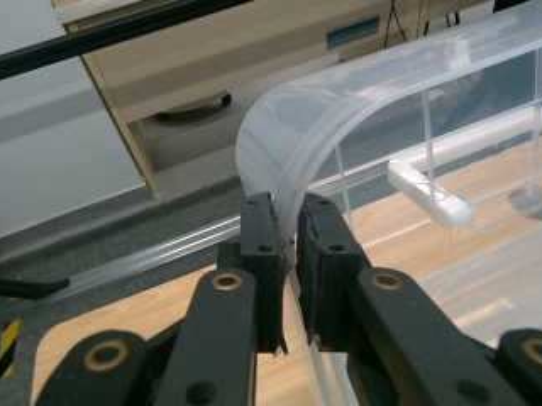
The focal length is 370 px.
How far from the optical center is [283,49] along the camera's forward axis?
4.281 feet

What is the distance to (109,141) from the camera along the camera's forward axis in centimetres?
123.0

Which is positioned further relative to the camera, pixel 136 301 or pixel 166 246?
pixel 166 246

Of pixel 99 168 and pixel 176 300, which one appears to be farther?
pixel 99 168

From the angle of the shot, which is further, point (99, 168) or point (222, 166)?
point (222, 166)

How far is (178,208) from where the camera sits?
1.377m

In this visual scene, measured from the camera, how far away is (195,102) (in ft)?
5.797

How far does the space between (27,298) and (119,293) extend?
29.3 centimetres

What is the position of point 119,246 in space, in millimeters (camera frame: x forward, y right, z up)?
(1284, -545, -155)

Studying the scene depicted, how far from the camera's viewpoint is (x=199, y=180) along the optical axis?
1.482 metres

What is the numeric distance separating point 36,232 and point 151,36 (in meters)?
0.835

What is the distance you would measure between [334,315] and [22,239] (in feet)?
5.105

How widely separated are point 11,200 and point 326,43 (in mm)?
1253

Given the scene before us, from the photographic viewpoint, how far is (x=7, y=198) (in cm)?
120.9

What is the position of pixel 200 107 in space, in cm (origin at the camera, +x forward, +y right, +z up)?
(186.5, -36.4, 49.1)

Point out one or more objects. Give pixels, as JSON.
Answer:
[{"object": "lid", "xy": [327, 109]}]

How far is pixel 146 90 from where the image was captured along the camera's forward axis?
3.959 feet

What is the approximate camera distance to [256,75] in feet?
4.339
